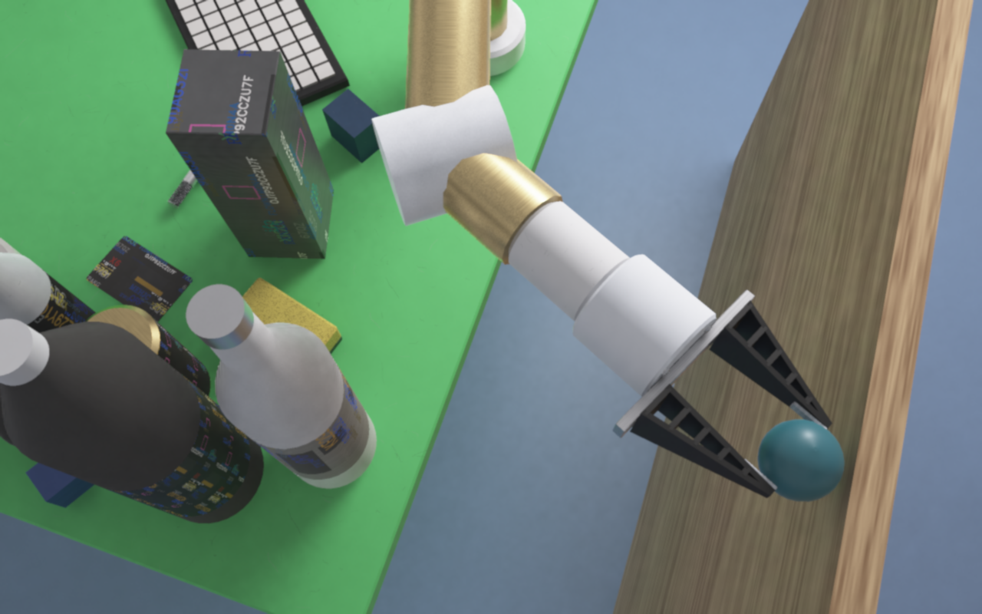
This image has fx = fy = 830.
the box at (x=252, y=150) camera range: 60.2 cm
the bottle at (x=284, y=390) camera depth: 49.5 cm
range to the block at (x=352, y=125): 77.2 cm
more distant of the point at (x=554, y=613) / the point at (x=357, y=610): the point at (x=554, y=613)
